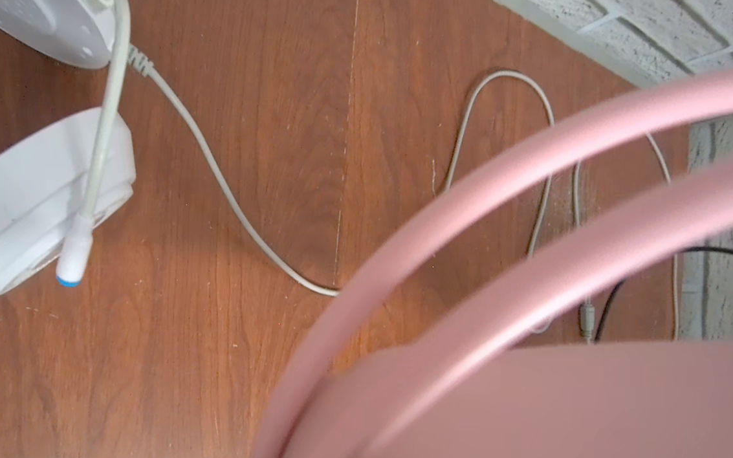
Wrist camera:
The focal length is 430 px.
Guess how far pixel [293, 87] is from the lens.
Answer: It's 31.7 cm away.
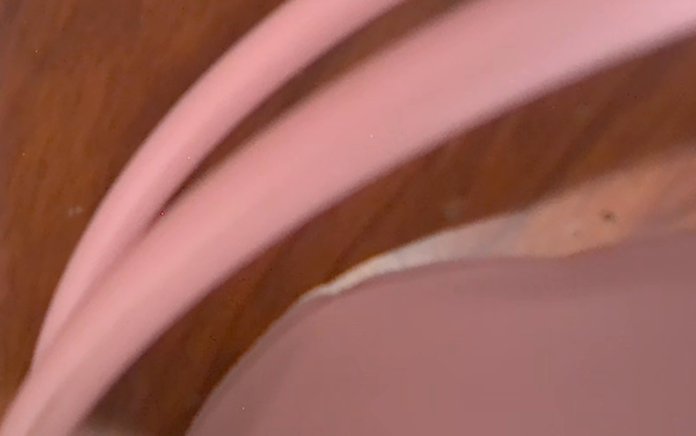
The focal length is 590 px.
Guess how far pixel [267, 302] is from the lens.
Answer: It's 8.2 cm away.
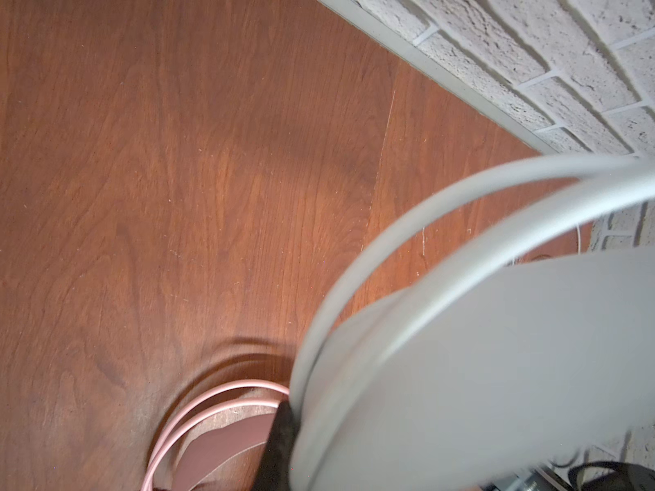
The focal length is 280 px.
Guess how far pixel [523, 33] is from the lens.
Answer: It's 35.2 cm away.
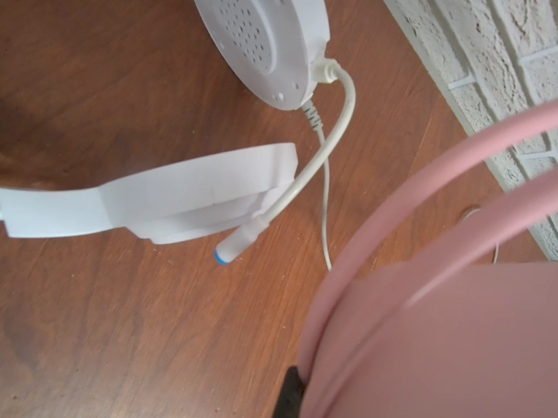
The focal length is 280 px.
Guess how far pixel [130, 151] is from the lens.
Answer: It's 19.2 cm away.
